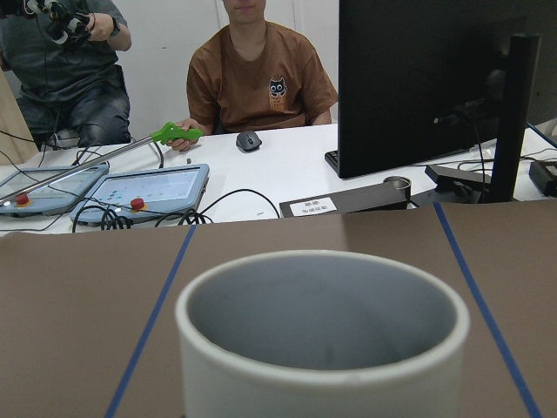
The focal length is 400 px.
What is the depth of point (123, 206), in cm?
91.3
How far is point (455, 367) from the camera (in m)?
0.103
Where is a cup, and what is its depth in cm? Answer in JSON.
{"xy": [305, 333], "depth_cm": 15.4}
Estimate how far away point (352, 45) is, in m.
0.566
